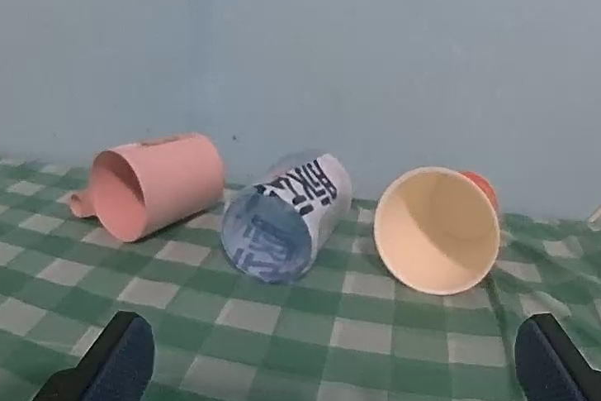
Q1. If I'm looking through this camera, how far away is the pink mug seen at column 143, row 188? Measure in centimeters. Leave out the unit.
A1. 34.9

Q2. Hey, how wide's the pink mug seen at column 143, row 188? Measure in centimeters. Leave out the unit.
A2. 6.9

